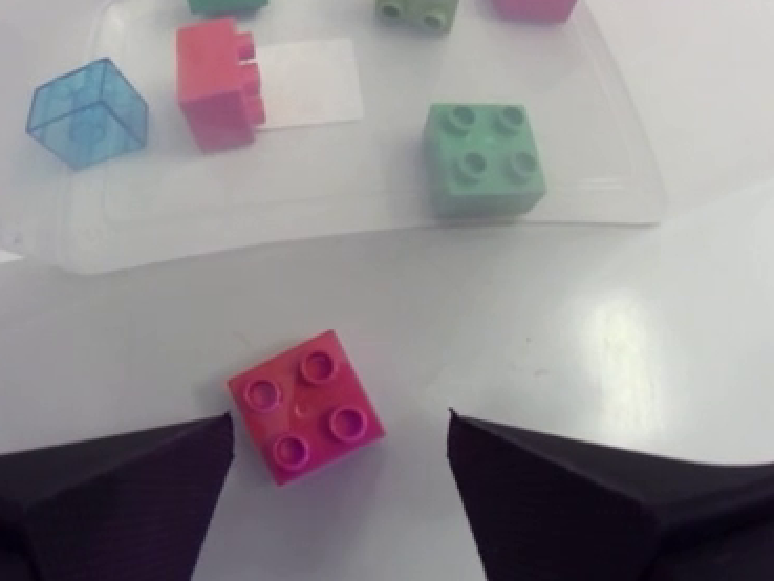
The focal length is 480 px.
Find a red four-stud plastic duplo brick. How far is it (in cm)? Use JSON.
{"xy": [309, 418], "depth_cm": 11.9}
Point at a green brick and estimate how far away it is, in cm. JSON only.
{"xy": [487, 179], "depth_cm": 13.7}
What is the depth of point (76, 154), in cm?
13.9
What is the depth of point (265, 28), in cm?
16.6
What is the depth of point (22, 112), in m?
0.161
